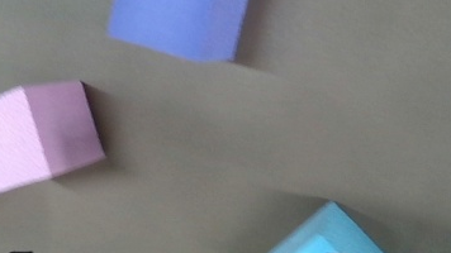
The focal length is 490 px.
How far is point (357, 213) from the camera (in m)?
0.30
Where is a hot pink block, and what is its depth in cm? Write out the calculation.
Location: (31, 134)
Endpoints: (16, 87), (45, 179)
Apparent span = √((45 - 16)² + (179 - 87)²) = 96 px
True span ≈ 6.1 cm
Distance from the camera = focal length · true span / apparent span = 490 · 6.1 / 96 = 31.1 cm
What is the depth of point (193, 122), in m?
0.34
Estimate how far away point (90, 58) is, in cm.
36.2
